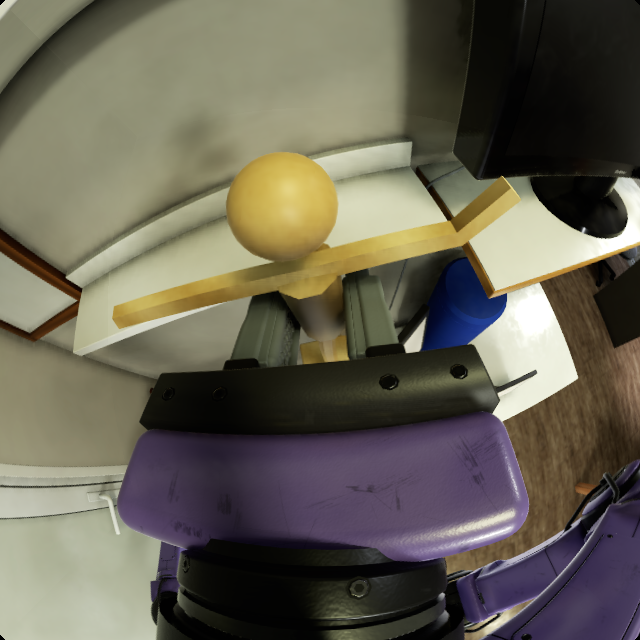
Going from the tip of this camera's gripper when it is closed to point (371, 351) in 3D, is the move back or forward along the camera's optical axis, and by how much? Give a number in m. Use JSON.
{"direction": "back", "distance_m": 0.071}

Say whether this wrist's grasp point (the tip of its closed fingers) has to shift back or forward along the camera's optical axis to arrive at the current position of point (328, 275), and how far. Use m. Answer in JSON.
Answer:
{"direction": "back", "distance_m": 0.061}

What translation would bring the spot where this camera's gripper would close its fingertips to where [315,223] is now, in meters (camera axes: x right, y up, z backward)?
(-0.001, -0.004, 0.095)

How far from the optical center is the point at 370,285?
4.33 inches

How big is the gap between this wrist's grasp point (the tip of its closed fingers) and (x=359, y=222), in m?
0.15

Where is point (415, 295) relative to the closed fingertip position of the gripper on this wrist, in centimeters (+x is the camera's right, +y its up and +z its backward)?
(26.5, 4.3, -56.7)

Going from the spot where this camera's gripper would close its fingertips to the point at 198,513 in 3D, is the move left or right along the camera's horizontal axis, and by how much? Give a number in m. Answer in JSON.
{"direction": "left", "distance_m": 0.025}

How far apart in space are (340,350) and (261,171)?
0.20 meters

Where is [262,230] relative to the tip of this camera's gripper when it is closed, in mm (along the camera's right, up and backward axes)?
(-13, -6, 97)

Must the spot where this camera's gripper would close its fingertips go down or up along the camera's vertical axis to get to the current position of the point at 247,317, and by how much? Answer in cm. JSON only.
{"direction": "down", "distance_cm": 2.4}

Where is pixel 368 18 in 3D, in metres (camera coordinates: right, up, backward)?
(0.042, 0.261, -0.125)

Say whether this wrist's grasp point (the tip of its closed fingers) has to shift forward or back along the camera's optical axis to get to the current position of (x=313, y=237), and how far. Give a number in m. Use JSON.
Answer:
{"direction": "back", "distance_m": 0.092}

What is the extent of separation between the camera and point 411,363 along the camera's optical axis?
6.4 cm

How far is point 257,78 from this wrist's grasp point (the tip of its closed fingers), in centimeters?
20.1

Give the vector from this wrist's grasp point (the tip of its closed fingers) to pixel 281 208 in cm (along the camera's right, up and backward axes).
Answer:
(-0.8, -0.2, 10.0)

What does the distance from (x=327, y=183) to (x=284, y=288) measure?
0.141ft

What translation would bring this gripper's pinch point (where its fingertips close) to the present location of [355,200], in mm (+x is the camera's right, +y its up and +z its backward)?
(40, 110, -131)

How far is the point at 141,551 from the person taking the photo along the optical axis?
515 millimetres

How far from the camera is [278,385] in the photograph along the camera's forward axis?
6.6cm

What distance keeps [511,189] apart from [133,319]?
0.14m
